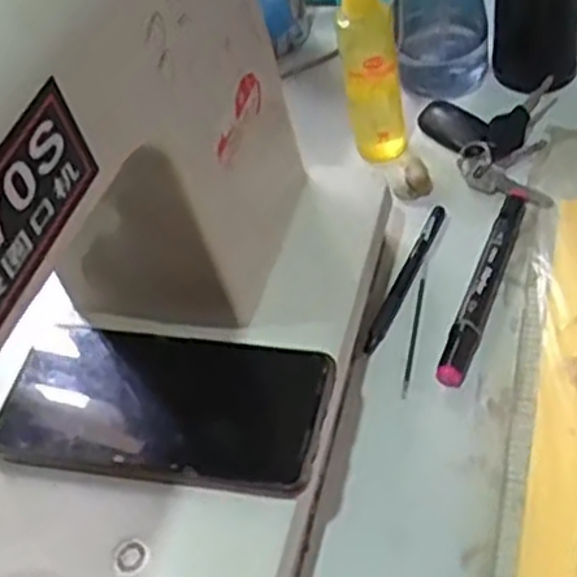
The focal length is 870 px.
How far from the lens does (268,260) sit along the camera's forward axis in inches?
19.62

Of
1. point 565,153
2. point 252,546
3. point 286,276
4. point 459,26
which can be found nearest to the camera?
point 252,546

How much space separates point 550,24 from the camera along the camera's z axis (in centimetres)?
59.9

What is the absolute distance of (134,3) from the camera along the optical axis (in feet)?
1.135

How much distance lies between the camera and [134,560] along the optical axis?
1.367ft

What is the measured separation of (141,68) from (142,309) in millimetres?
174

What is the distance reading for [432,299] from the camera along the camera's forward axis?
21.13 inches

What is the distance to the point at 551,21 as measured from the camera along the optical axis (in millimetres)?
598

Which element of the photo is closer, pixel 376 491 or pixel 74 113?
pixel 74 113

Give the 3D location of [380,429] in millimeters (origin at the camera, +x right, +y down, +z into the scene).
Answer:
(52, 80, 493)

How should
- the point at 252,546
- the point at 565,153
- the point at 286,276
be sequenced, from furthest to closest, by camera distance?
the point at 565,153
the point at 286,276
the point at 252,546

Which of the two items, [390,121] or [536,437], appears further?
[390,121]

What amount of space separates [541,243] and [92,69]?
13.02 inches

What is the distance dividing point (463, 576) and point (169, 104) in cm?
26.9

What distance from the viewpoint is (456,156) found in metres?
0.605

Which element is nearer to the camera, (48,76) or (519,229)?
(48,76)

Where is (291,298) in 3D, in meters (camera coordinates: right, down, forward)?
(0.002, 0.005, 0.500)

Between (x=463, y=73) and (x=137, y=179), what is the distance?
0.359m

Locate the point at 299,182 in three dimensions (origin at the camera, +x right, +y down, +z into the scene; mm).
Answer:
(7, -66, 539)

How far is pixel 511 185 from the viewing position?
57.8cm

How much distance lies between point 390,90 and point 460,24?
12.4 cm

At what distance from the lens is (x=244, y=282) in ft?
1.545

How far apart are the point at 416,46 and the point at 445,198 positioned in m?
0.136
